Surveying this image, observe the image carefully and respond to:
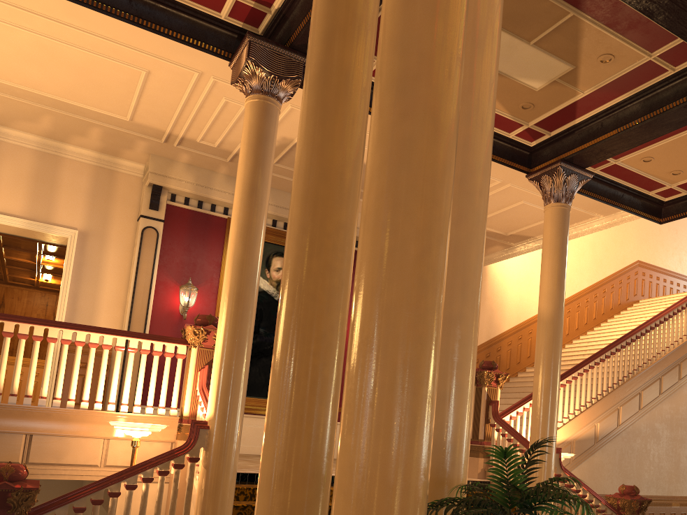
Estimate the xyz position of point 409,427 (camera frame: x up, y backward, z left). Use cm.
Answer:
(-58, -204, -24)

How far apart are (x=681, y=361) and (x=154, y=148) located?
33.6ft

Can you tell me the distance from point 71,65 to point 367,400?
25.3 feet

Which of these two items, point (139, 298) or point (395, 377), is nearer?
point (395, 377)

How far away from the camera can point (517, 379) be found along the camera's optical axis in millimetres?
13634

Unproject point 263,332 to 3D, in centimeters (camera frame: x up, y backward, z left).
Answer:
(-138, -1122, 145)

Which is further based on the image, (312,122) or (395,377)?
(312,122)

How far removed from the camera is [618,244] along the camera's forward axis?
649 inches

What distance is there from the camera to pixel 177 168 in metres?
10.8

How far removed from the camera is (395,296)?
216 centimetres

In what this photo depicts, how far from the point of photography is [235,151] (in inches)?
400

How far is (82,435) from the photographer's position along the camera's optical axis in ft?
20.9

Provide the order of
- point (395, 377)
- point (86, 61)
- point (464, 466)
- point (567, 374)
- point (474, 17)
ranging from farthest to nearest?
1. point (567, 374)
2. point (86, 61)
3. point (474, 17)
4. point (464, 466)
5. point (395, 377)

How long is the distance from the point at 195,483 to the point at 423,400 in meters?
4.81

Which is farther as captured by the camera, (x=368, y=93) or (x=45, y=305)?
(x=45, y=305)

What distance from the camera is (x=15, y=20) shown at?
763cm

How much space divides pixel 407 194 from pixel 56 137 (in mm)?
9628

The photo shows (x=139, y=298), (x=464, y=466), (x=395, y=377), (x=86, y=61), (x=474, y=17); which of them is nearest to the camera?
(x=395, y=377)

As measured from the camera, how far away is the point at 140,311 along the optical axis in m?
10.3

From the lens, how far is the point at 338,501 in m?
2.04

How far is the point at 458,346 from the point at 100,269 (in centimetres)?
864

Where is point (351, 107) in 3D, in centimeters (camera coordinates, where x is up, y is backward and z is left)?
(73, -321, -4)

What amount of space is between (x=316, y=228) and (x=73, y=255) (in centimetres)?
839
